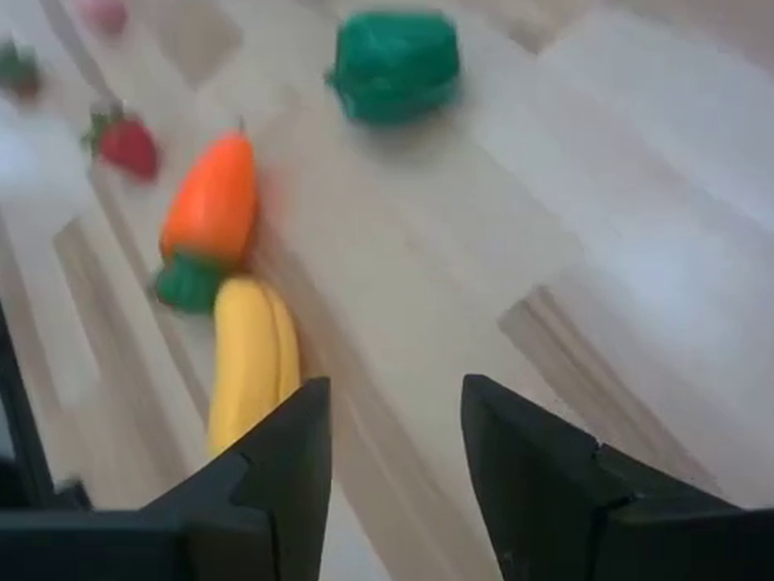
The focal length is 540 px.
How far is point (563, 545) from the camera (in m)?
0.07
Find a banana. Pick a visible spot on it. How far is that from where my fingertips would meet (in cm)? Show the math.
Where the fingertips would meet: pixel (398, 395), depth ≈ 10.9 cm
Banana: pixel (247, 375), depth ≈ 21.7 cm
Ahead = object depth - fingertip depth = 21.7 - 10.9 = 10.8 cm
Right of the fingertips ≈ -5.0 cm
Down from the fingertips ≈ 1.1 cm
Straight-line distance = √(ahead² + right² + down²) = √(10.8² + (-5.0)² + 1.1²) = 12.0 cm
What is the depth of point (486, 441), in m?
0.09
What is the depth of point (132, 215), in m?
0.32
